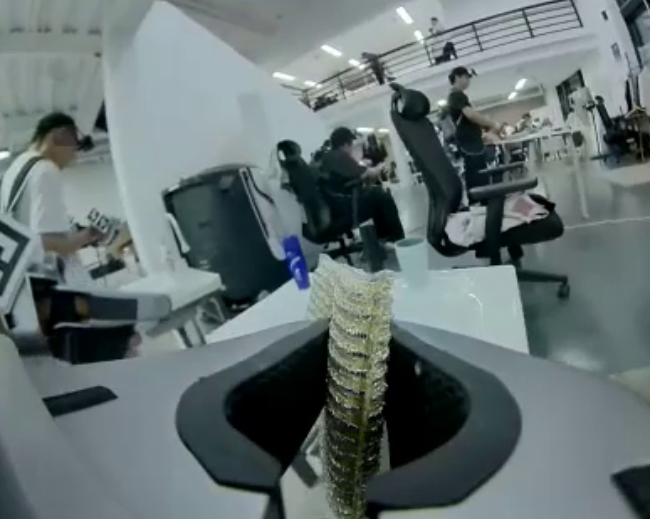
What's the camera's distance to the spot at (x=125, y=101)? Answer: That's 4.6 feet.
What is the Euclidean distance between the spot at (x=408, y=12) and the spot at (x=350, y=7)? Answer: Estimated: 4.8 feet.
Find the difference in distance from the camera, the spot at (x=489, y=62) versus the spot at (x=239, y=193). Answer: 6.3 feet behind.
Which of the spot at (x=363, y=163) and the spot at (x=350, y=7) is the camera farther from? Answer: Probably the spot at (x=350, y=7).
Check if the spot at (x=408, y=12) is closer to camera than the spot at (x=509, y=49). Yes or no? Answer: No
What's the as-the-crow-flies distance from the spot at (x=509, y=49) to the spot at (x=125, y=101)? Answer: Estimated: 21.0 feet.
